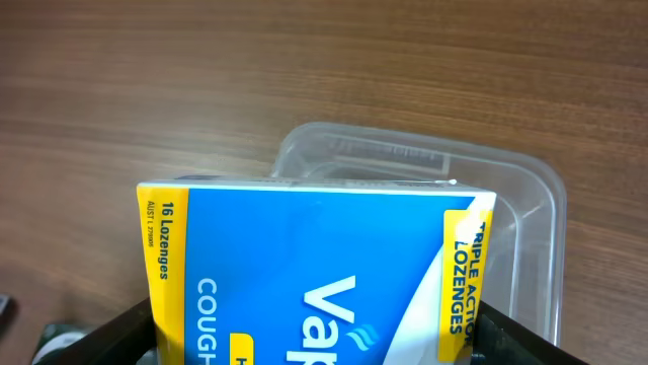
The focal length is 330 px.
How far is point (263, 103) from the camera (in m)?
0.31
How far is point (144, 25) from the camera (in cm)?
37.7
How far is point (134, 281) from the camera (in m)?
0.27
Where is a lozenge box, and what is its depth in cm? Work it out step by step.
Location: (320, 273)
Edge pixels: (147, 269), (482, 276)
Span in the image = sqrt((482 - 147)^2 + (276 - 269)^2) = 335 px
Real span: about 7.5 cm
Depth = focal length * real span / span in the image = 330 * 7.5 / 335 = 7.4 cm
